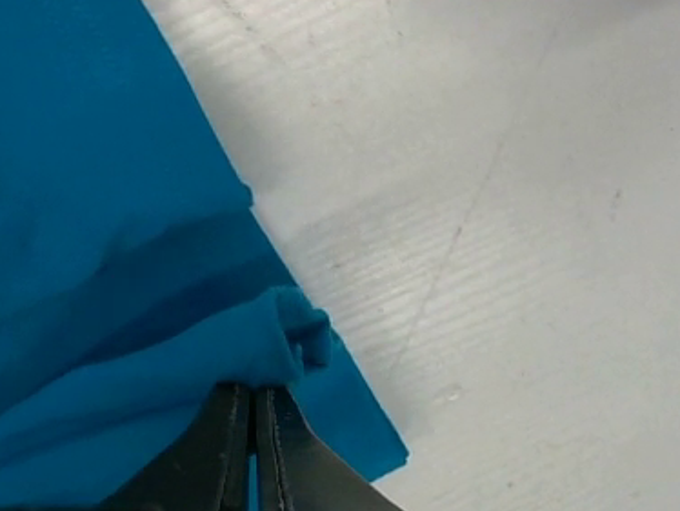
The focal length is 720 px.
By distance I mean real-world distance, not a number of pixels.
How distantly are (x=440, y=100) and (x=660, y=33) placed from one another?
0.217 ft

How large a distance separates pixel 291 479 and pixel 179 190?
11.9cm

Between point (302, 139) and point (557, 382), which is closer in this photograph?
point (302, 139)

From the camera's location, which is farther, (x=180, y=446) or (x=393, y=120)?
(x=393, y=120)

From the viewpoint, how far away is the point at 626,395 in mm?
238

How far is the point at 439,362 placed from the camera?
22.2cm

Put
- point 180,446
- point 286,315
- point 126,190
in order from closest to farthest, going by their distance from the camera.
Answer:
point 180,446, point 286,315, point 126,190

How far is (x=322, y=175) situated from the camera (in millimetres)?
203

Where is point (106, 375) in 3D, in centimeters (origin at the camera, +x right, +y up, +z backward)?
(-5.9, -3.0, -17.4)

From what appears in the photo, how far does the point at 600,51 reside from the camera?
213 millimetres

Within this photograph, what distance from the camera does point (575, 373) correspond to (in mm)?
232

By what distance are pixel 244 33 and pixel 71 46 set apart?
0.147 ft

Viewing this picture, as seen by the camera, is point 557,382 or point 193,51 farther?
point 557,382

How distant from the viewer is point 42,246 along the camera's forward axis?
0.187 meters

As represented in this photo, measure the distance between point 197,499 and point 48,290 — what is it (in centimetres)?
13.0

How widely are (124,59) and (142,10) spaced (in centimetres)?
1.3

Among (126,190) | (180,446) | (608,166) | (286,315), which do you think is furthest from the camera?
(608,166)

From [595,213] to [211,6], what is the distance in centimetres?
12.6

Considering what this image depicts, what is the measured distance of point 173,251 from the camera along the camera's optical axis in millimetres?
197

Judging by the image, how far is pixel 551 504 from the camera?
240 millimetres

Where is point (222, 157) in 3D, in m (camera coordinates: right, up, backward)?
(-0.031, 0.026, -0.191)

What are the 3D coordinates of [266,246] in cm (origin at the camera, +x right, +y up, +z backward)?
(-2.1, 0.2, -20.2)

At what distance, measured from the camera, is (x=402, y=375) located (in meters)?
0.220
